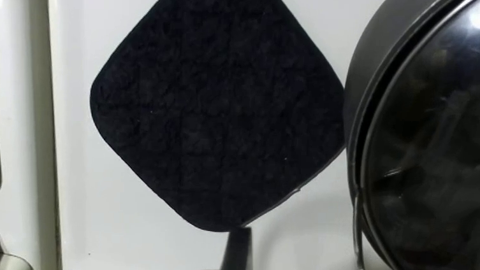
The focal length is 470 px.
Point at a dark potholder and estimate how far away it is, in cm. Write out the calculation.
Position in the image: (216, 92)
Edges: (144, 16), (303, 183)
Apparent size = sqrt((303 - 144)^2 + (183 - 16)^2) = 231 px
Physical size: about 15.6 cm
Distance = focal length * physical size / apparent size = 470 * 15.6 / 231 = 31.7 cm
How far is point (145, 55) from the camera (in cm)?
31.2
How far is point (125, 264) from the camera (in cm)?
41.4
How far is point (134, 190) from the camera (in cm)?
37.5
